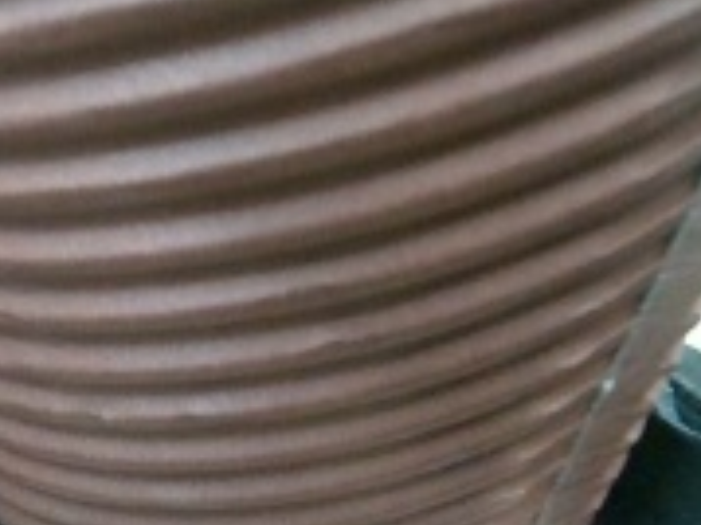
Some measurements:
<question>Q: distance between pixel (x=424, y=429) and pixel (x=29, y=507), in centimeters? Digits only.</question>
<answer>2.9</answer>
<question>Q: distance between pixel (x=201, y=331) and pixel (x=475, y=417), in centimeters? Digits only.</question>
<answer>1.8</answer>
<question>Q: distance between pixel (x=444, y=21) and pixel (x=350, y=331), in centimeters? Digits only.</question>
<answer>1.7</answer>
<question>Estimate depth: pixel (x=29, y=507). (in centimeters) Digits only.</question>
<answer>5.8</answer>
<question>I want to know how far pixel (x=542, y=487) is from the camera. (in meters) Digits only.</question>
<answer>0.062</answer>
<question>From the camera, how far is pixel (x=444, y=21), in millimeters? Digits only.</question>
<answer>38</answer>
